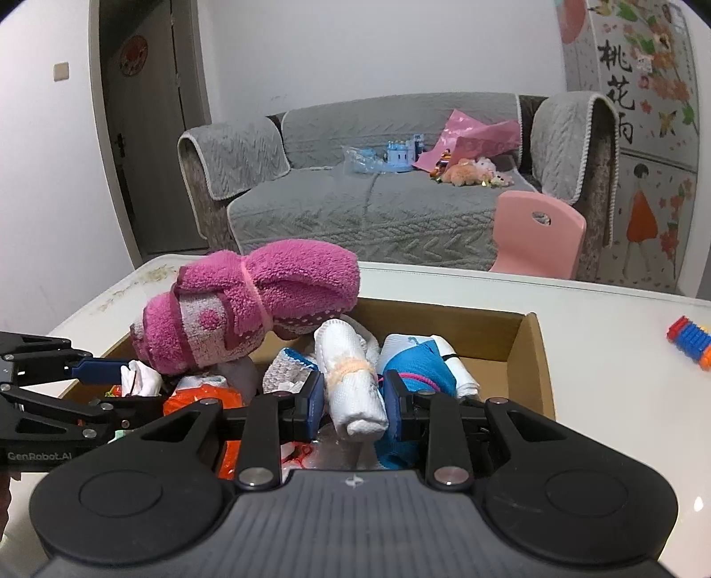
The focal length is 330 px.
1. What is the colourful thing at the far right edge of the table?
It's a small bumpy object in red, blue and orange that looks like a toy.
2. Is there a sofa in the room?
Yes, there is.
3. What's the range from the camera to the spot at pixel (x=358, y=451), in mm?
145
4. Give me the depth of the pink chair @ (x=538, y=235). Answer in mm.
663
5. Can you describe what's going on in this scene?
A black gripper is holding a white rolled cloth over a cardboard box full of rolled-up fabrics on a white table. Behind the table are a pink chair and a sofa with grey covers and some toys on it. A doorway is on the left, and a tall panel decorated with flowers and Chinese characters stands on the right.
6. What depth does the camera see the white knit roll @ (x=352, y=378) at, in mm?
147
